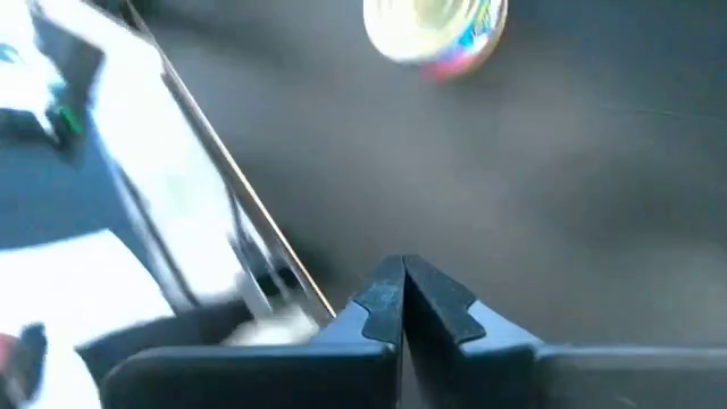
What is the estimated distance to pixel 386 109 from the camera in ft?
0.99

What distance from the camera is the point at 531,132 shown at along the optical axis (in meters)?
0.24

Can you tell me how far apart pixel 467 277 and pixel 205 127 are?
33.9cm

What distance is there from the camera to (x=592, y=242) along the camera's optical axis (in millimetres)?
232

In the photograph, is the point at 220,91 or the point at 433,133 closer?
the point at 433,133

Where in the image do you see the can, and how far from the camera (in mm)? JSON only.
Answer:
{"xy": [437, 26], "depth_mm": 220}

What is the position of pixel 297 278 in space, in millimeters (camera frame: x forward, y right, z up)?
(349, -68, -70)

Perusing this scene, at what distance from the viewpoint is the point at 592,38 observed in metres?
0.22

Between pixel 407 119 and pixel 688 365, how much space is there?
0.27m

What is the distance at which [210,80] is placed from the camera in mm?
417

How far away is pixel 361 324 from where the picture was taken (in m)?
0.06

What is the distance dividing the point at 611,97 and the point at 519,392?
0.24 metres

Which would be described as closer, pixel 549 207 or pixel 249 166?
pixel 549 207

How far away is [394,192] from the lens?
0.30m

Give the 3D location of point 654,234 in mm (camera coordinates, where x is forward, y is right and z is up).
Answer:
(214, 168, -17)

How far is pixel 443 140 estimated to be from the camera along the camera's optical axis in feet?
0.91

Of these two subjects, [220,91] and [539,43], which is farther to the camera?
[220,91]

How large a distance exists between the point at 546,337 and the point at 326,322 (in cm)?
19.3
